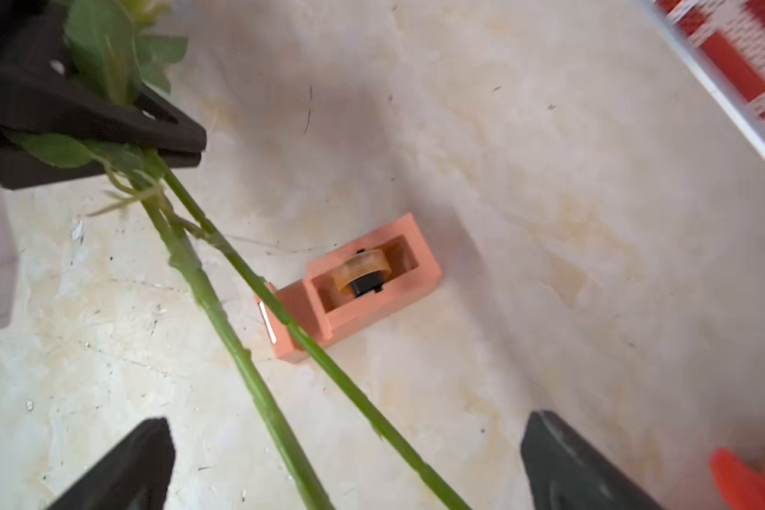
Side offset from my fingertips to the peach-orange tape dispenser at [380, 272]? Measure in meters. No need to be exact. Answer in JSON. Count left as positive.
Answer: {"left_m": -0.02}
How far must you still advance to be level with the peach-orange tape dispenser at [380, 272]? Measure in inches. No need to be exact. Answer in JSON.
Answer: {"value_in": 6}
